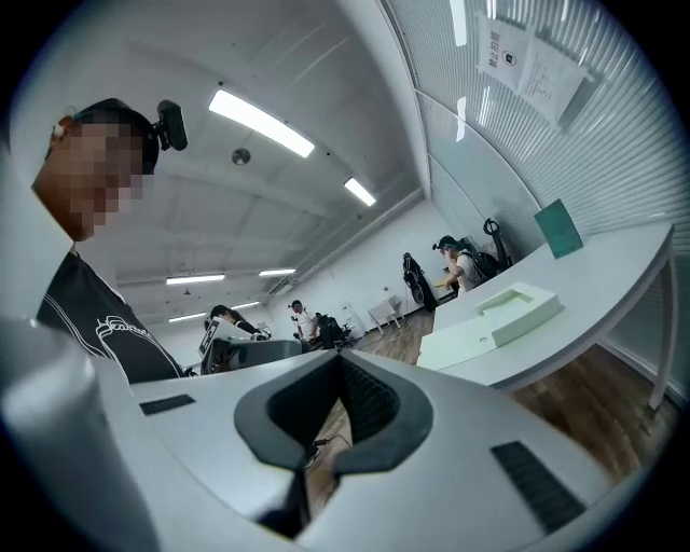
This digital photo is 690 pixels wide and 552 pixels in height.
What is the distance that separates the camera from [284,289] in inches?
251.33

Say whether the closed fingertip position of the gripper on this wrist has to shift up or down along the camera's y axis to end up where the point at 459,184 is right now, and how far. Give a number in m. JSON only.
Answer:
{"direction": "up", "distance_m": 1.193}

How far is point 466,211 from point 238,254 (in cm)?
533.8

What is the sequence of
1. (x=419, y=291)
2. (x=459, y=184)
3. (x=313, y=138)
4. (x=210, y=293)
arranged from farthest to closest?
(x=210, y=293)
(x=419, y=291)
(x=313, y=138)
(x=459, y=184)

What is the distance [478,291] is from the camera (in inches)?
36.51

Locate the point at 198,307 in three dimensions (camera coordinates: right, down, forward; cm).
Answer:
(-533.2, 131.5, 485.4)

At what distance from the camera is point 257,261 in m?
4.920

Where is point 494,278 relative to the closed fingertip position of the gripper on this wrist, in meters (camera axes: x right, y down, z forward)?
(1.103, -0.008, 0.823)

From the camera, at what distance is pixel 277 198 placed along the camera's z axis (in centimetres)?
329.8

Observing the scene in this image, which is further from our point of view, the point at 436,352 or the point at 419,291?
the point at 419,291

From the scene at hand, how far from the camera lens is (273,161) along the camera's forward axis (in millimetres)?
2492

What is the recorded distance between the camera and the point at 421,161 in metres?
2.362

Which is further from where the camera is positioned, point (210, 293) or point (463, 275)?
point (210, 293)

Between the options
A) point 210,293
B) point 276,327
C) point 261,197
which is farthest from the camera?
point 276,327

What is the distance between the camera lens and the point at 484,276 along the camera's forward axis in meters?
1.329

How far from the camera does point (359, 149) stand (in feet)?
9.707

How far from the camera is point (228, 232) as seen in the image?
3358 millimetres

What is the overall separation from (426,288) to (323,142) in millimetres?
3838

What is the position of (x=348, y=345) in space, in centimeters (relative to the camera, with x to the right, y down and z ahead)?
(19.2, 222.8, 472.6)

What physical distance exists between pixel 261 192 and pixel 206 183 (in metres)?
1.074

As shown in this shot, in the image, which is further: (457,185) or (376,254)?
(376,254)

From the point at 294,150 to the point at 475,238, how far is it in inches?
120.70

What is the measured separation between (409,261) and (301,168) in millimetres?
3203

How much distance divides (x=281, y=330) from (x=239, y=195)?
5.307 meters

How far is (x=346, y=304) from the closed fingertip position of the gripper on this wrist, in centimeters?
542.8

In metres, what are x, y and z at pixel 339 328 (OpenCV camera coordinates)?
(-0.110, 1.801, 5.104)

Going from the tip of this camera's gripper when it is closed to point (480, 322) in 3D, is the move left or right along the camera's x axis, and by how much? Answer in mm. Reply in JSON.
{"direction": "right", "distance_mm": 602}
